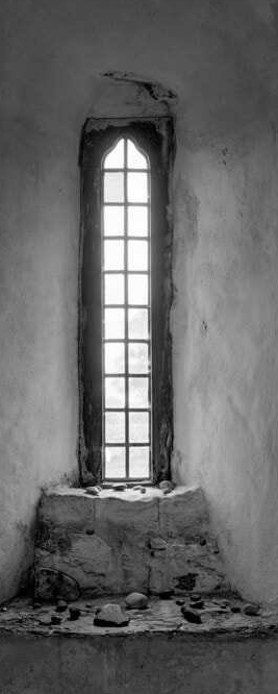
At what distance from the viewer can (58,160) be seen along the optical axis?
3598 millimetres

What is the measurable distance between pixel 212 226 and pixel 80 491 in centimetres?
117

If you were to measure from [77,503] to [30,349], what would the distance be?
24.5 inches

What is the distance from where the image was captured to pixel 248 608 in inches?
124

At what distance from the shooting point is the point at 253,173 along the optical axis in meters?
3.28

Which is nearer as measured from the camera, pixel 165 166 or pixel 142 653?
pixel 142 653

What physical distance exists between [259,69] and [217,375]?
114cm

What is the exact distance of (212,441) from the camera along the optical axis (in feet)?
11.4

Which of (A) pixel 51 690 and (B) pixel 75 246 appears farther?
(B) pixel 75 246

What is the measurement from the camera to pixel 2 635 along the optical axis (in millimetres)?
2978

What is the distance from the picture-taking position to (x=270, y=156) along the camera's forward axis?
3.20 metres

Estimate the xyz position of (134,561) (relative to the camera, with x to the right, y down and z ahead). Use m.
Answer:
(-0.02, 0.82, 3.40)

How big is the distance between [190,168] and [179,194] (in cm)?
13

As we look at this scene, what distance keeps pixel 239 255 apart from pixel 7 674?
1698mm

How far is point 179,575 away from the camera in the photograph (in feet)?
11.1

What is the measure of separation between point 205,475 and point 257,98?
4.73 ft

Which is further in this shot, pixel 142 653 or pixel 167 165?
pixel 167 165

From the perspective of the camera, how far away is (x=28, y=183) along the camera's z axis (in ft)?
11.3

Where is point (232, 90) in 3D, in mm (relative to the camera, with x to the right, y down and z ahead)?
(351, -962, 3346)

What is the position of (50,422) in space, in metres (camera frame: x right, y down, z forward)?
(-0.35, 0.30, 3.52)

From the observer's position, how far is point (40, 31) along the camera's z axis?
10.9ft
